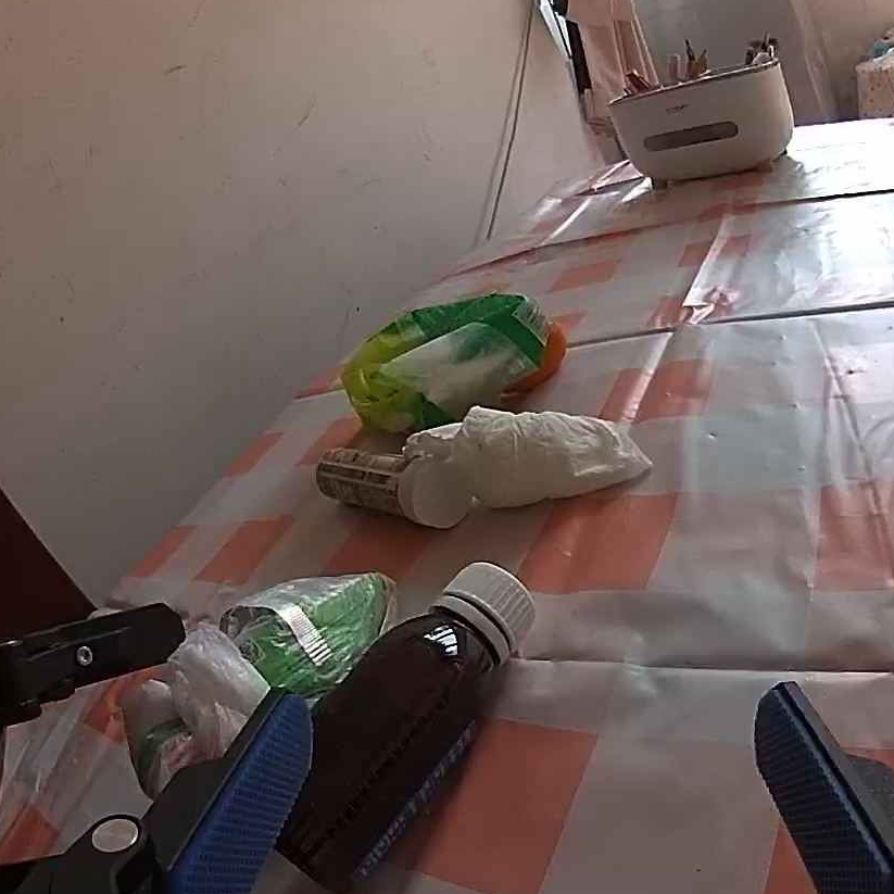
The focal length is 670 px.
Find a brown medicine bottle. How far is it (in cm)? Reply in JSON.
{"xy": [408, 737], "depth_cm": 18.0}
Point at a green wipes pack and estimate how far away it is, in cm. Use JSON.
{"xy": [452, 356], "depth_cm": 34.8}
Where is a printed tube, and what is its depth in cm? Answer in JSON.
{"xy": [365, 478], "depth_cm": 32.4}
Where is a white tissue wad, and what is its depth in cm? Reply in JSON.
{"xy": [539, 454], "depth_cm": 28.1}
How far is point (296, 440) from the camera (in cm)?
48.2
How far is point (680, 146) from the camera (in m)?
0.65
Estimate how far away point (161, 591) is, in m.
0.38
